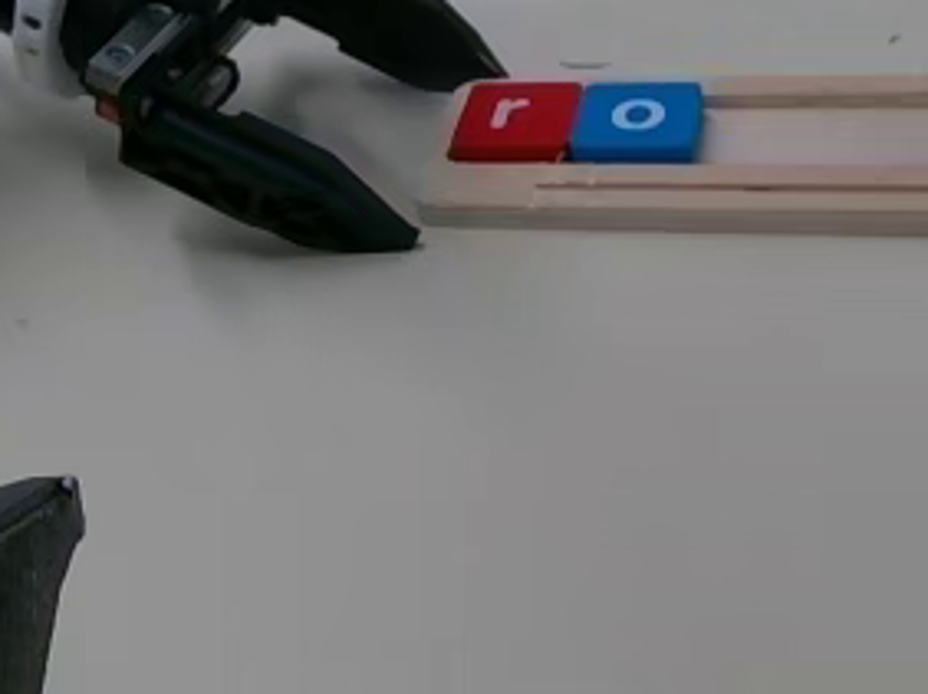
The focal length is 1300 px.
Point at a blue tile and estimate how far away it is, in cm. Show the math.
Position in the image: (623, 120)
Endpoints: (577, 123), (699, 123)
Span in the image = 699 - 577 = 122 px
True span: about 3.0 cm
Distance = focal length * true span / span in the image = 1300 * 3.0 / 122 = 32.0 cm
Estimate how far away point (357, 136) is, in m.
0.357
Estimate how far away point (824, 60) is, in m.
0.341
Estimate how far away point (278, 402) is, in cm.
28.5
